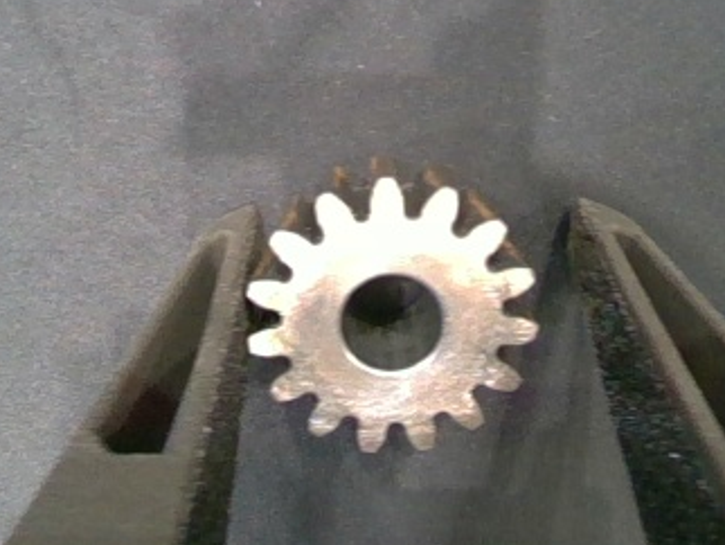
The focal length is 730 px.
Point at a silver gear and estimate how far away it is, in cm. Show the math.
Position in the image: (388, 246)
Edge pixels: (282, 315), (512, 315)
Span in the image = 512 - 282 = 230 px
Physical span: about 3.2 cm
Distance = focal length * physical span / span in the image = 730 * 3.2 / 230 = 10.2 cm
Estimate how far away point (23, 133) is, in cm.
12.1
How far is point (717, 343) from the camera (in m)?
0.090
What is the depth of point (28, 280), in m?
0.129
